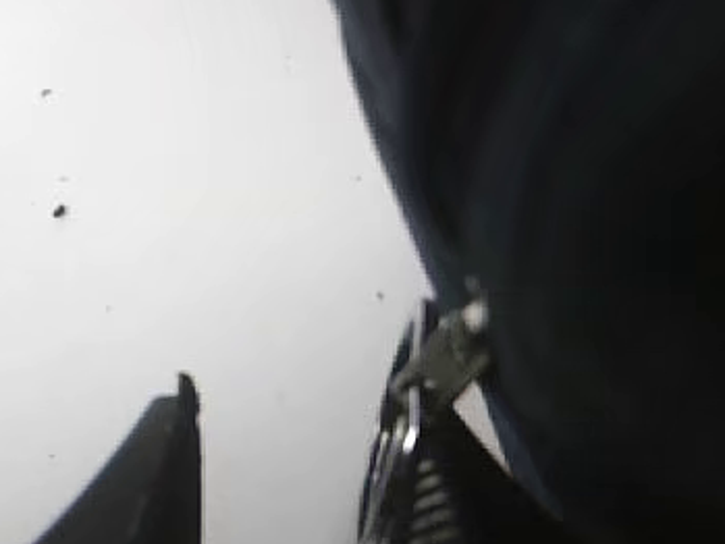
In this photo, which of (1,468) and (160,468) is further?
(1,468)

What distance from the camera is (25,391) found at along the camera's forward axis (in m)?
0.198

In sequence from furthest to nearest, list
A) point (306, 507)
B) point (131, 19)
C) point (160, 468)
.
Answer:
1. point (131, 19)
2. point (306, 507)
3. point (160, 468)

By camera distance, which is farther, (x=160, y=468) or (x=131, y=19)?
(x=131, y=19)

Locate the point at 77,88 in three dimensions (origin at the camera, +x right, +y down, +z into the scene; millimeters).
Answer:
(-65, -42, 229)

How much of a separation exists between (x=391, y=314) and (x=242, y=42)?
7.6cm

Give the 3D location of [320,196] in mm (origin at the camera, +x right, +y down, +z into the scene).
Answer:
(-8, -15, 203)

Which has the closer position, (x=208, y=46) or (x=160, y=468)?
(x=160, y=468)

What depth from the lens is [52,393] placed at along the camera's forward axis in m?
0.197

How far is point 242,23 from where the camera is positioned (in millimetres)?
227

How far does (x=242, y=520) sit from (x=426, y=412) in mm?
78

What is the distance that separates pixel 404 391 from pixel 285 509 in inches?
2.62

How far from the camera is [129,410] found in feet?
0.629

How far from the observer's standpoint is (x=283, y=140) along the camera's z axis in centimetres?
21.1

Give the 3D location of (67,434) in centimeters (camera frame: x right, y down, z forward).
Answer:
(-5.6, 3.1, 19.3)

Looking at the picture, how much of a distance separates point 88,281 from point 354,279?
0.184 ft

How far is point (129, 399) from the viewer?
0.193 meters

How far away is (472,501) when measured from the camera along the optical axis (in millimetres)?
93

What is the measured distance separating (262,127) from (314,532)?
0.280ft

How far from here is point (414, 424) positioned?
0.354 feet

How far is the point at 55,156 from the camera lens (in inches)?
8.75

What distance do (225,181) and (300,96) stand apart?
25mm

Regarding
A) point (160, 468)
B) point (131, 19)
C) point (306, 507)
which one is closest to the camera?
point (160, 468)
